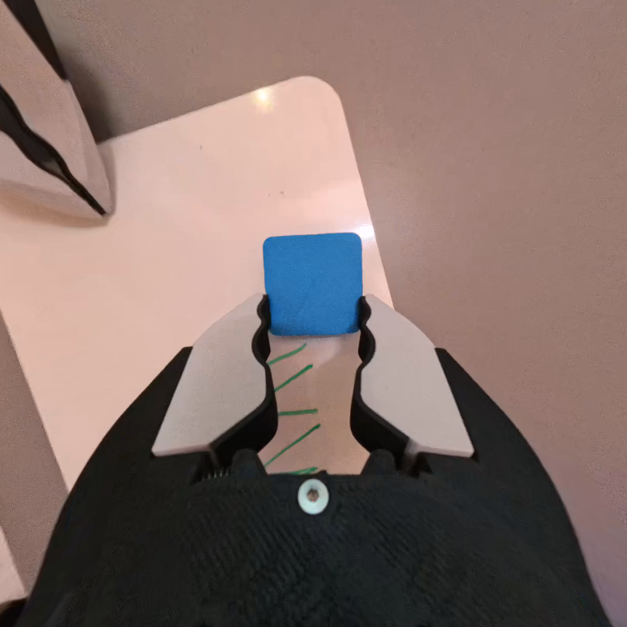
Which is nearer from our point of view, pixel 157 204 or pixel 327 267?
pixel 327 267

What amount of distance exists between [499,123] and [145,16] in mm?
204

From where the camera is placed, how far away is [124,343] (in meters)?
0.162

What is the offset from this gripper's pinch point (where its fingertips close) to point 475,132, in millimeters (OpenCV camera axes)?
(89, -92, 0)

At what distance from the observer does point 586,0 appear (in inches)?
5.41

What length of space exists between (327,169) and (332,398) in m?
0.133

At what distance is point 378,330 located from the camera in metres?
0.100

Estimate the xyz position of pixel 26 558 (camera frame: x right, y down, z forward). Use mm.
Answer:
(-196, 167, 179)

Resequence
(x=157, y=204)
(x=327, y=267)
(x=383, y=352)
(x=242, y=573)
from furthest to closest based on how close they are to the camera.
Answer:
(x=157, y=204) > (x=327, y=267) > (x=383, y=352) > (x=242, y=573)

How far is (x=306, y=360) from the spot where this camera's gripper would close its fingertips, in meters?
0.038

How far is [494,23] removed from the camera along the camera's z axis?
14.0 centimetres

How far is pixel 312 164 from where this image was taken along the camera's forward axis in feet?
0.488

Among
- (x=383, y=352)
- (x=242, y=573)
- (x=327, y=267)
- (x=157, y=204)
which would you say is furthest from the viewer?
(x=157, y=204)

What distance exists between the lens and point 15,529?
0.178m

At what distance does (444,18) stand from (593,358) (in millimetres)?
204

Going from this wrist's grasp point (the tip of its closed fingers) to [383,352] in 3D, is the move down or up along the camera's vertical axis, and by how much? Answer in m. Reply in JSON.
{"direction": "down", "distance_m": 0.021}

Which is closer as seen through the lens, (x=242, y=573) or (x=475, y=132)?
(x=242, y=573)

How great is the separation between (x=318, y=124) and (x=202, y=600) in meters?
0.184

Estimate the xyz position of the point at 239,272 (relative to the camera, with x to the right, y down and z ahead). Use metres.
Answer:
(-0.044, -0.024, 0.155)

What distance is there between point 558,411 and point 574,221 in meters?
0.109

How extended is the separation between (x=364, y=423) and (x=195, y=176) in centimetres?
15.8

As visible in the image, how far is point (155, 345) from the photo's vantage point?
0.530 feet

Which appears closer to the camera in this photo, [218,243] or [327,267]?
[327,267]

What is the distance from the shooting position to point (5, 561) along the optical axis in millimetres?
241

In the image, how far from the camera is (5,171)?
0.375 feet

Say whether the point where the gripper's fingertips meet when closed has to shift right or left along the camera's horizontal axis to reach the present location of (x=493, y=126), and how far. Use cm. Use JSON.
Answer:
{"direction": "right", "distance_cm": 9.8}

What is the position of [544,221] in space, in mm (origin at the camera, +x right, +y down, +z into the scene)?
(128, -51, 147)
